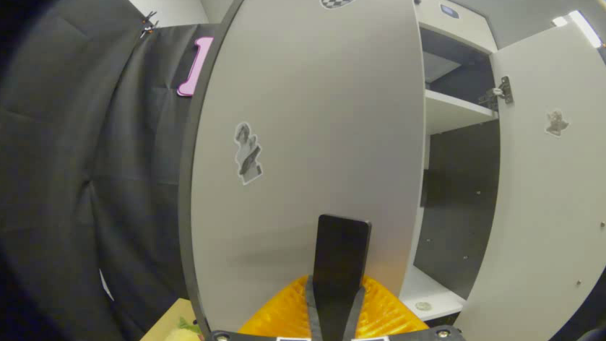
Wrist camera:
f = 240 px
What's the spatial distance between pixel (x=477, y=94) and pixel (x=446, y=53) in m? Return JSON.
Answer:
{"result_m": 0.126}
please estimate depth for pixel (x=209, y=184)
Use m. Return JSON.
Answer:
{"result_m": 0.242}
Identify whichever of pixel (x=219, y=74) and pixel (x=446, y=53) lies farther from the camera. Return JSON.
Answer:
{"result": "pixel (x=446, y=53)"}
Length of the straight line joining pixel (x=426, y=7) and pixel (x=219, y=74) in m? Return JSON.
Answer:
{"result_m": 0.386}
Camera-to-pixel (x=308, y=192) range in m? Return JSON.
Answer:
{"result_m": 0.203}
how far away is pixel (x=230, y=104) from the camera in this shot
Use m. Return JSON.
Answer:
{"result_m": 0.240}
Any idea how far pixel (x=308, y=192) is from pixel (x=209, y=184) in m? Return JSON.
Answer:
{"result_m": 0.116}
does pixel (x=426, y=7) exceed 0.1 meters in distance from the camera
Return JSON.
Answer:
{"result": true}
